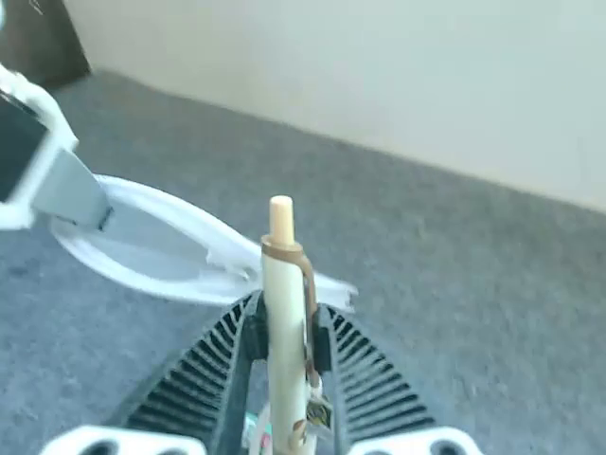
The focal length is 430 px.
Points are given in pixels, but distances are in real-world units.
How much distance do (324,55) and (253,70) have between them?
11.3cm

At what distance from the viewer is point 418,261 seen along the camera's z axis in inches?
15.95

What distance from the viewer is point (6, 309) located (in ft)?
1.252

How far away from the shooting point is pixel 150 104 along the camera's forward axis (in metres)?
0.640

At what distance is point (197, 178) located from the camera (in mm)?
511

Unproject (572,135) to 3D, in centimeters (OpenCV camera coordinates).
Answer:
(25.2, -9.1, 41.8)

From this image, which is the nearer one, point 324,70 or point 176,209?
point 176,209

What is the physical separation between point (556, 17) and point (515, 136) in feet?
0.384

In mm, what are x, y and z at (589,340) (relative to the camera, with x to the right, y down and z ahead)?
(219, 90, 340)

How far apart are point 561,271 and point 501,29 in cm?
22.7

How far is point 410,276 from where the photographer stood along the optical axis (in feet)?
1.286

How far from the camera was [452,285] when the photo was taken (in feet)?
1.257

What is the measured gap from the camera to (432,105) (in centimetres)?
47.0

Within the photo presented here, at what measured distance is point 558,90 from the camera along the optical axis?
40.0 centimetres

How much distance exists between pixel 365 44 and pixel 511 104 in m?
0.165

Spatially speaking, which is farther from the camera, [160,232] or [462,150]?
[462,150]

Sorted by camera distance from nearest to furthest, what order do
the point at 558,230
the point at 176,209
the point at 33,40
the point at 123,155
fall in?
1. the point at 176,209
2. the point at 558,230
3. the point at 123,155
4. the point at 33,40
